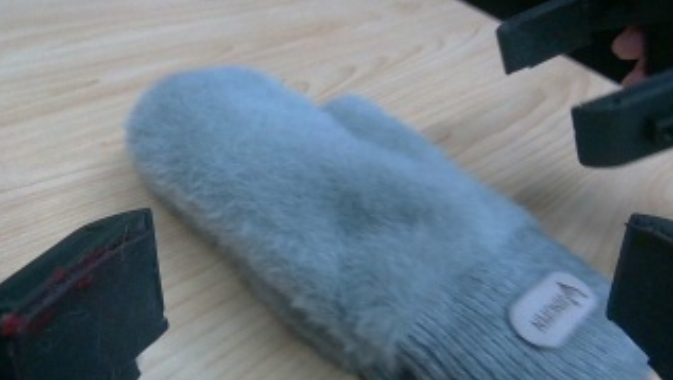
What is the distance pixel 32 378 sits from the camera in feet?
0.18

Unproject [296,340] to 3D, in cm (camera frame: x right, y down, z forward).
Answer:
(-1.6, 6.1, 18.3)

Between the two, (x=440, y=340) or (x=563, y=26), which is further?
(x=563, y=26)

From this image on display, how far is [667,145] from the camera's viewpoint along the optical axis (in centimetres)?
14.4

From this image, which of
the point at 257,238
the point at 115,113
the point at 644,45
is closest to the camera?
the point at 257,238

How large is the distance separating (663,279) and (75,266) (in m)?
0.09

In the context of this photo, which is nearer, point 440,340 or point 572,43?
point 440,340

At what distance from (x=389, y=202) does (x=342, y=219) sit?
0.02 meters

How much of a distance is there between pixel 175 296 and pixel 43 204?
0.08 meters

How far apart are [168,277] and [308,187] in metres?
0.07

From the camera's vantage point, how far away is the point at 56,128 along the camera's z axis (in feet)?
0.81

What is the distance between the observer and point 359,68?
36.0 centimetres

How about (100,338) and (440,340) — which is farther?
(440,340)

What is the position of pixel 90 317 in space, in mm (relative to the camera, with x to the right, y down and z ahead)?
(-36, 19, 67)

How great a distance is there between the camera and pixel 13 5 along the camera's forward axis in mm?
333

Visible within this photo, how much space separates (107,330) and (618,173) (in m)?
0.34

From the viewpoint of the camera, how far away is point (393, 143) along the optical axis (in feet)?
0.68

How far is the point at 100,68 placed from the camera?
29.5cm

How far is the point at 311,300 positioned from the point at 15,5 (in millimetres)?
327

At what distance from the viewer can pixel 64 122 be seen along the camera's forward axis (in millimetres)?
253

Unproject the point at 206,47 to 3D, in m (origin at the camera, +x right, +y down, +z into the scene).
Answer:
(-0.094, -0.103, 0.339)

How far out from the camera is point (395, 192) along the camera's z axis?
0.17 metres

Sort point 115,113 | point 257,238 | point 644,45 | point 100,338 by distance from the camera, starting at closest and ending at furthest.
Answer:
1. point 100,338
2. point 257,238
3. point 644,45
4. point 115,113
